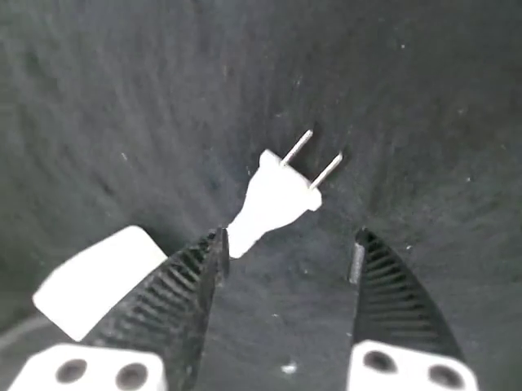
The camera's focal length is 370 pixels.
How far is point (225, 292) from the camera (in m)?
0.15
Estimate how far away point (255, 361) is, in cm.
17.0
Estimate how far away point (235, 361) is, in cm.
17.1
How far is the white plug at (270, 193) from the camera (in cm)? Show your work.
Real span: about 2.3 cm
Edge pixels: (248, 183), (306, 210)
Apparent span = sqrt((306 - 248)^2 + (210 - 183)^2) = 64 px
Distance from the camera = focal length * real span / apparent span = 370 * 2.3 / 64 = 13.3 cm
